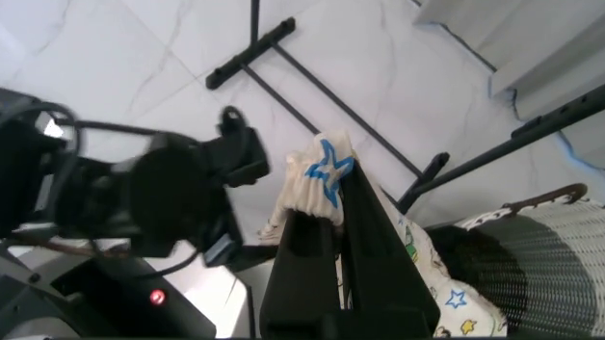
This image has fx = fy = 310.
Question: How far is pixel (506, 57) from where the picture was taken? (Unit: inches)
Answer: Around 46.1 inches

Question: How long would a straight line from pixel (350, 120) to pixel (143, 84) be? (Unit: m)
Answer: Around 0.676 meters

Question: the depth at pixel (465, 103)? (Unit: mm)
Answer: Around 1177 millimeters

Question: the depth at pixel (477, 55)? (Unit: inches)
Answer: Around 49.0 inches

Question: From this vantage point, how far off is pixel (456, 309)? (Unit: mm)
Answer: Around 384 millimeters

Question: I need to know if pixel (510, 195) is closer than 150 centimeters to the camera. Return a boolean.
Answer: True

